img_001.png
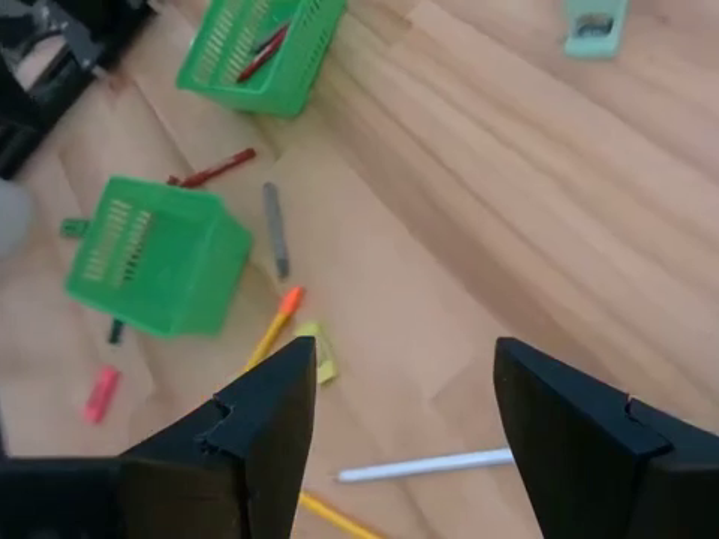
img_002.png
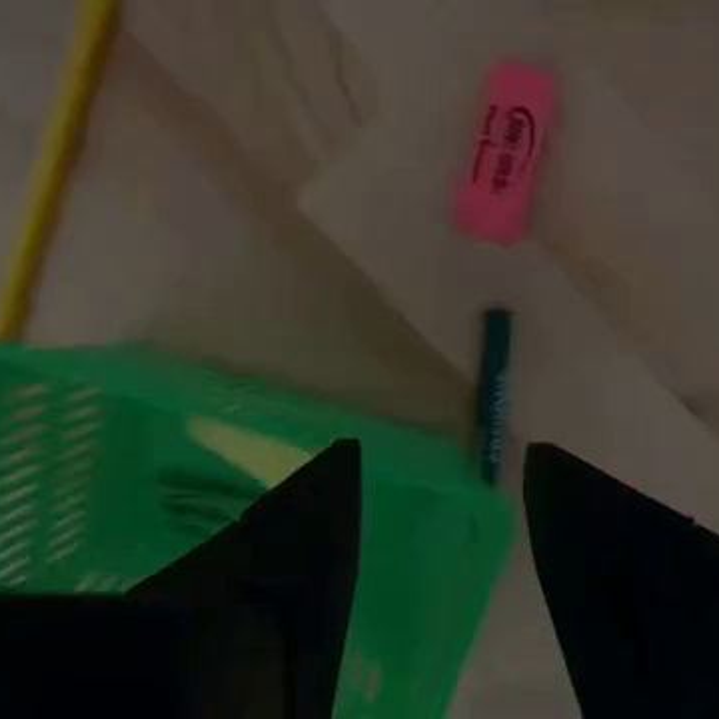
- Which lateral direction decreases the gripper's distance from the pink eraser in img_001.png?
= left
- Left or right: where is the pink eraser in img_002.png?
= right
